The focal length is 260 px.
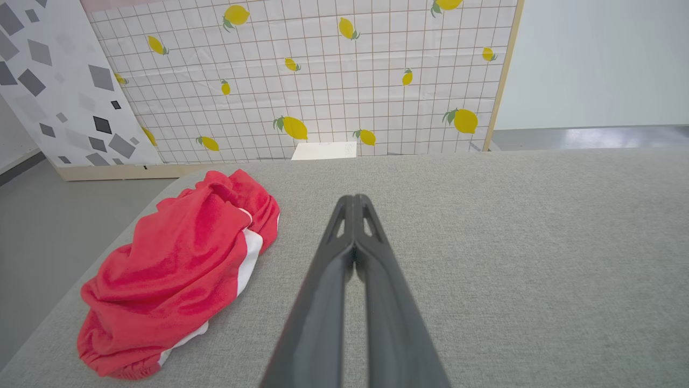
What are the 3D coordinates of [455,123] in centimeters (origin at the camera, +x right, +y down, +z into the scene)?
(37.9, -20.5, 88.5)

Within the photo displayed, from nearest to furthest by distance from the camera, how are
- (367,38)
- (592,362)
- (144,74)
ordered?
(592,362) < (367,38) < (144,74)

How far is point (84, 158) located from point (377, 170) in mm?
1330

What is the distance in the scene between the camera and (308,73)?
816 millimetres

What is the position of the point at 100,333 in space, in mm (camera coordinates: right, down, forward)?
(-185, 115, 189)

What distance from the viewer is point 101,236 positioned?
2.844 feet

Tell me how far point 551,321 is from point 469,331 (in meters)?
0.066

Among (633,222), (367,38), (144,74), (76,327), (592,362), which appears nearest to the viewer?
(592,362)

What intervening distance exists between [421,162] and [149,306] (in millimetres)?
368

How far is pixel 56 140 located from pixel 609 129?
7.526ft

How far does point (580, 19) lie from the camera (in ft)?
2.744

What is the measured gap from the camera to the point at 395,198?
1.089 ft

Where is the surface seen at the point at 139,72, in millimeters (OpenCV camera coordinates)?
(-669, -363, 837)

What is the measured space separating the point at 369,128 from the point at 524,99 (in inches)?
24.90

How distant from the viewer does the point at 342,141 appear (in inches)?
37.48

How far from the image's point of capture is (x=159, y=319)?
185mm

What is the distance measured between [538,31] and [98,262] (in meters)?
1.275

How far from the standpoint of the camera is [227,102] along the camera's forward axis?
88.7 centimetres

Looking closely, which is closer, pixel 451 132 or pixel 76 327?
pixel 76 327

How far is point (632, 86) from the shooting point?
37.32 inches

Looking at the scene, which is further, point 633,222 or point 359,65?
point 359,65

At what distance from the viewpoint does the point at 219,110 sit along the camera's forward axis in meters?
0.906

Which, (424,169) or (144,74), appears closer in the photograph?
(424,169)
